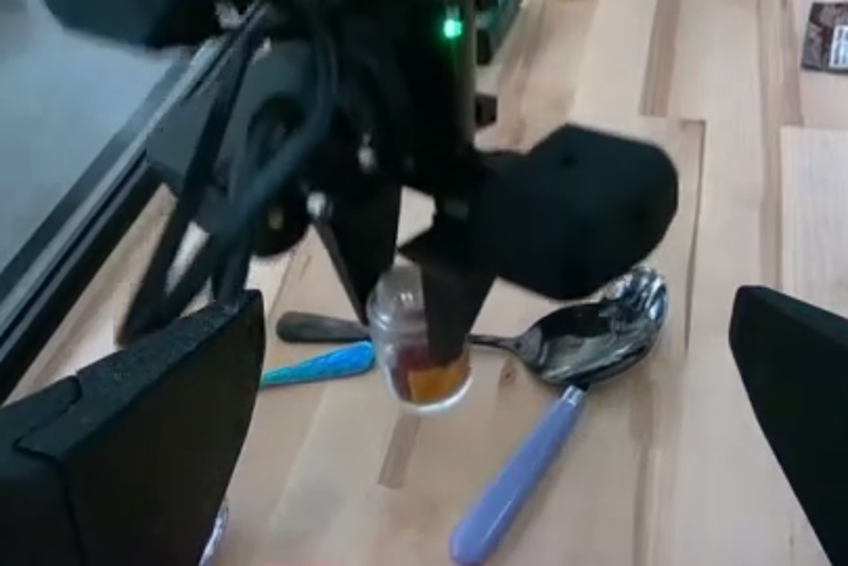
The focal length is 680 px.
Q1. With a gradient filter shading the lower part of the frame, which of the small jar at (x=428, y=386) or the lilac handle at (x=480, y=529) receives heavier shading?
A1. The lilac handle.

Q2. If paint floods the photo upward from the bottom, does the small jar at (x=428, y=386) stay clear of it longer than the lilac handle at (x=480, y=529)?
A2. Yes.

